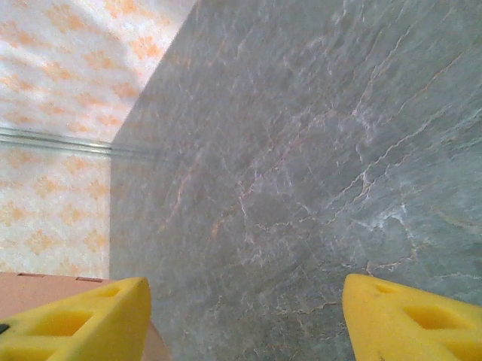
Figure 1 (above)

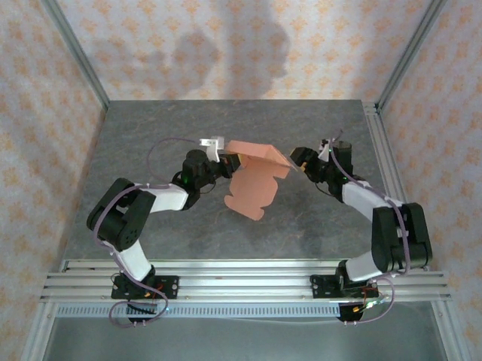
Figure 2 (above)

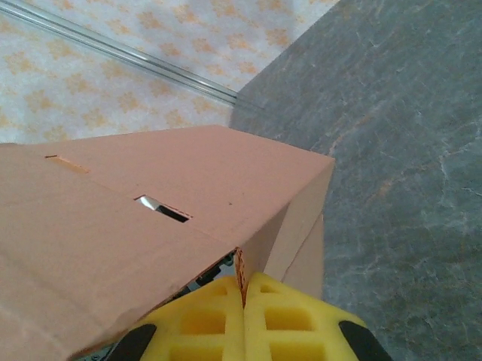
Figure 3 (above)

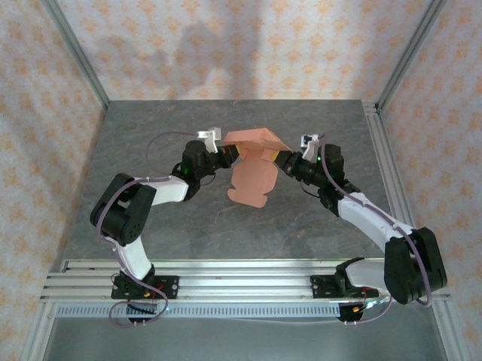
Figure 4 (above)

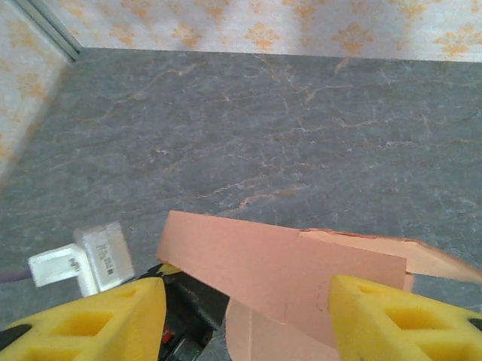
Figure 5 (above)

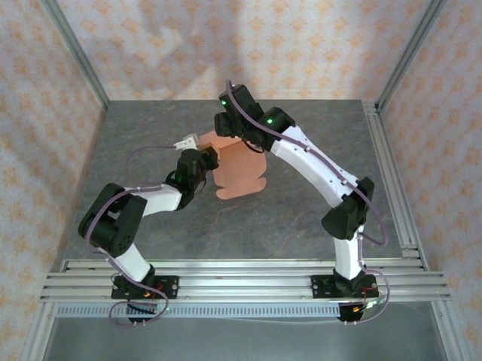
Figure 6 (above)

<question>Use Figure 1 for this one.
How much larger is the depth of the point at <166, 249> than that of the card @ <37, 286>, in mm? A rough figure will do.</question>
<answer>246 millimeters</answer>
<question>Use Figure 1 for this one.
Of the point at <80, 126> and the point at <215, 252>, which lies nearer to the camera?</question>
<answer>the point at <215, 252></answer>
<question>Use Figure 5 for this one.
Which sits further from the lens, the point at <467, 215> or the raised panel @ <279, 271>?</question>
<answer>the point at <467, 215></answer>
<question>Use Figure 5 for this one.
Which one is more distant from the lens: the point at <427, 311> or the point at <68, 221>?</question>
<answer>the point at <68, 221></answer>
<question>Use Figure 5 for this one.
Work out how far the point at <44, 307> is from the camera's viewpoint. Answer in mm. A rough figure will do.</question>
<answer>423 millimeters</answer>
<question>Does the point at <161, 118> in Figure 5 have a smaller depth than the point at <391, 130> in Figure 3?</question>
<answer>no</answer>
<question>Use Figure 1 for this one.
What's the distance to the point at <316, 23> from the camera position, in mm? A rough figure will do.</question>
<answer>238 millimeters</answer>
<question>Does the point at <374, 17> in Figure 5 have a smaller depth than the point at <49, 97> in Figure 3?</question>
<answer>yes</answer>
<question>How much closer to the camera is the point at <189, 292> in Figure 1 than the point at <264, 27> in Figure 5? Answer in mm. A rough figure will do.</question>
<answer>91 millimeters</answer>
